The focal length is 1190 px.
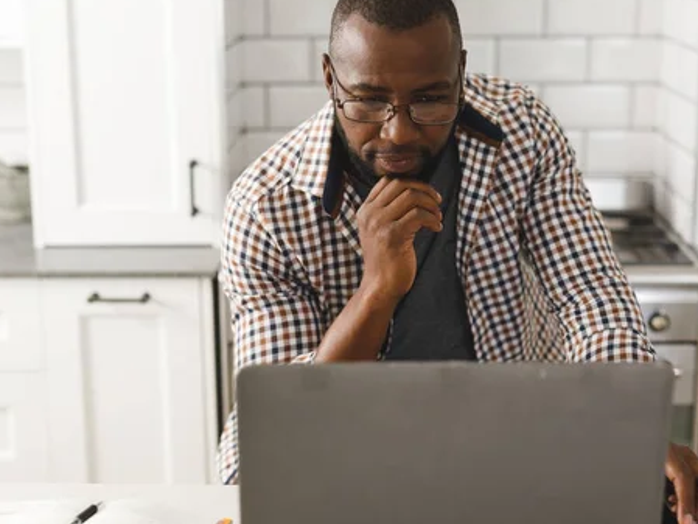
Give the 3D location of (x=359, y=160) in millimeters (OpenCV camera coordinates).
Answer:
(15, -135, 1586)

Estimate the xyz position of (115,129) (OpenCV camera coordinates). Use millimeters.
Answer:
(-540, -306, 2758)

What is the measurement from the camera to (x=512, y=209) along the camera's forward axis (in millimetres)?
1825

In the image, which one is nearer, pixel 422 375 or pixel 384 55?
pixel 422 375

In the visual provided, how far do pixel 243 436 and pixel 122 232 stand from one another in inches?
75.9

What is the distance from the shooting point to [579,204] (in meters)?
1.80

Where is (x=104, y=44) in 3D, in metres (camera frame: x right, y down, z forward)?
(-0.56, -0.50, 2.71)

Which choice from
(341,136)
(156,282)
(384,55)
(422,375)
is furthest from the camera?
(156,282)

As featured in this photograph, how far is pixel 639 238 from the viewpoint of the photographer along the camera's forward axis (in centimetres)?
292

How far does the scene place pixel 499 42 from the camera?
308 cm

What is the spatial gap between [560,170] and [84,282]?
1.28 m

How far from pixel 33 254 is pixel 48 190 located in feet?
0.52

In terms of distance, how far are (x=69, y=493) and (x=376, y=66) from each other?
687 mm

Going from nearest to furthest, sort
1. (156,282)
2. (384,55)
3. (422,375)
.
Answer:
(422,375)
(384,55)
(156,282)

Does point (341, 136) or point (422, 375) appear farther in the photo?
point (341, 136)

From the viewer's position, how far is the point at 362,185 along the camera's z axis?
176 centimetres

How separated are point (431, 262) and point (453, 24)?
0.42 meters

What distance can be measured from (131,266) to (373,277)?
126cm

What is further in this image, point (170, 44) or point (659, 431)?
point (170, 44)

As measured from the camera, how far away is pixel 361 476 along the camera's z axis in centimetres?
98

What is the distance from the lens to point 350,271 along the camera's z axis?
71.0 inches

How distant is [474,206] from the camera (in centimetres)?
180

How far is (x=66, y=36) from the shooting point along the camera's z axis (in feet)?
8.86
